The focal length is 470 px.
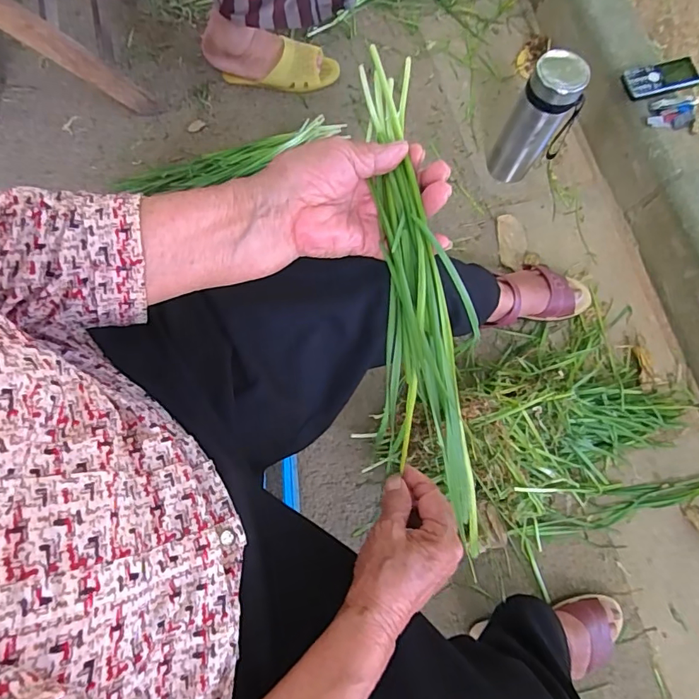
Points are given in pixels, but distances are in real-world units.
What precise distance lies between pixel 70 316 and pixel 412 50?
1006 millimetres

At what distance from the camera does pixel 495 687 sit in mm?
338

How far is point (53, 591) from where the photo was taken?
206 millimetres

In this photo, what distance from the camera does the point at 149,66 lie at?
0.979 meters

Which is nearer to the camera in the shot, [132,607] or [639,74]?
[132,607]

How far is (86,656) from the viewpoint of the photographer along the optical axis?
210mm

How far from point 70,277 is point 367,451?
1.936 ft

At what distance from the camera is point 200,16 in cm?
100.9

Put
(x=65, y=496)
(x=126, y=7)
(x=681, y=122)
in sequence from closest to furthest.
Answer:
(x=65, y=496) < (x=681, y=122) < (x=126, y=7)

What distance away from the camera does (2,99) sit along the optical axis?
0.931 metres

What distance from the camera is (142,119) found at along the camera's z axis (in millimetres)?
935

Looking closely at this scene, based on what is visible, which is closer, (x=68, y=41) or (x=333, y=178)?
(x=333, y=178)

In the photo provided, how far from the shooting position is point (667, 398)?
32.54 inches

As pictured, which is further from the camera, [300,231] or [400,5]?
[400,5]

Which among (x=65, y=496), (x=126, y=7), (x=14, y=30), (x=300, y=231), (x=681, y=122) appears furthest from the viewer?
(x=126, y=7)

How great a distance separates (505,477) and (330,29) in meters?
0.981

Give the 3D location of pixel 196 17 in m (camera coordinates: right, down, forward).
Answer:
(-0.331, -0.718, 1.013)

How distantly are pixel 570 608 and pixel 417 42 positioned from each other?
112.2 centimetres

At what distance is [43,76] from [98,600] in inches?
43.80

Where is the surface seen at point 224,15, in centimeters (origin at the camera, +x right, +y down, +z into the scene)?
(-22.1, -59.0, 82.8)

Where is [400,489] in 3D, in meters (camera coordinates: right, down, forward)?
(0.042, 0.116, 0.388)

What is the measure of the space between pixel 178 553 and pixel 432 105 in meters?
0.999

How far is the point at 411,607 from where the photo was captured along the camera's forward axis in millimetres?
329
